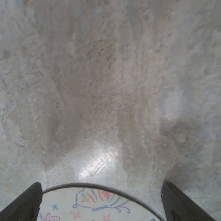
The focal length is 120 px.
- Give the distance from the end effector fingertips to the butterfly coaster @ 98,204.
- 32 millimetres
